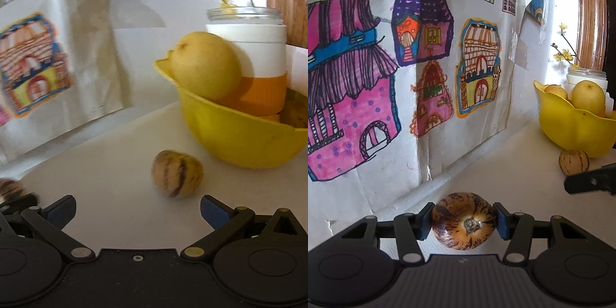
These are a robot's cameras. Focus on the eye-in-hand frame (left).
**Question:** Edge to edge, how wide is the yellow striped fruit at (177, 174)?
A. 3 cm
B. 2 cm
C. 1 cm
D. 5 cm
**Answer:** D.

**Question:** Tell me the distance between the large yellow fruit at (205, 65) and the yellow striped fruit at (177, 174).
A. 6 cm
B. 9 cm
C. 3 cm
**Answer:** B.

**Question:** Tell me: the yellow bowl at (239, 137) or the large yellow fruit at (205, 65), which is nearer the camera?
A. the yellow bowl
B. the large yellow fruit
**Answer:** B.

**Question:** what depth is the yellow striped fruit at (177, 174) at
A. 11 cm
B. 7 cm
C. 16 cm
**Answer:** C.

